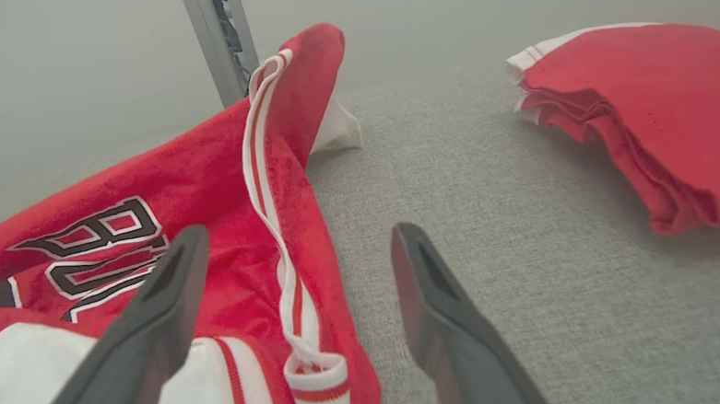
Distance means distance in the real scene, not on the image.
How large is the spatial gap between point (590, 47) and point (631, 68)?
0.030 metres

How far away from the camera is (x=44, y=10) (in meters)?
0.522

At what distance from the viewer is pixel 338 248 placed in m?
0.225

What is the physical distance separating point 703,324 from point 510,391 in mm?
141

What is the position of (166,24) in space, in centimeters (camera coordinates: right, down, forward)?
(-26.0, -24.0, 57.0)

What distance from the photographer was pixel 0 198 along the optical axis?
1.099 feet

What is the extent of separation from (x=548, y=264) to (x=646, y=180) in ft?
0.165

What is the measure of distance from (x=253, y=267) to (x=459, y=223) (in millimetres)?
99

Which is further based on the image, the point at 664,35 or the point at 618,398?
the point at 664,35

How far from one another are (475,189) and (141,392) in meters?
0.205

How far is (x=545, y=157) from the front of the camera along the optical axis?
259 mm

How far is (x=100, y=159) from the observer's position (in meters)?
0.360

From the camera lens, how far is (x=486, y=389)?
0.073 meters

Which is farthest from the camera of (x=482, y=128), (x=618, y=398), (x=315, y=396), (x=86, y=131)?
(x=86, y=131)

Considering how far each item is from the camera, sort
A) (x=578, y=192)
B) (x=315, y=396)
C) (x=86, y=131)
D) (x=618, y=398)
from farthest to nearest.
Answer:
(x=86, y=131) → (x=578, y=192) → (x=618, y=398) → (x=315, y=396)

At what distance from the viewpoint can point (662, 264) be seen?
196 millimetres

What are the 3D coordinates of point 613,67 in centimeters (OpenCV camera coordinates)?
(12.3, -6.6, 23.4)

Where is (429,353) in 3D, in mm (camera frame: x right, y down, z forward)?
(12, 27, 88)

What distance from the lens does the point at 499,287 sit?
19.6cm

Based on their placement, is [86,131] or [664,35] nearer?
[664,35]

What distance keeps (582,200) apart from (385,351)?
0.120m

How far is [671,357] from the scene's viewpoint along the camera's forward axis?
16.8cm
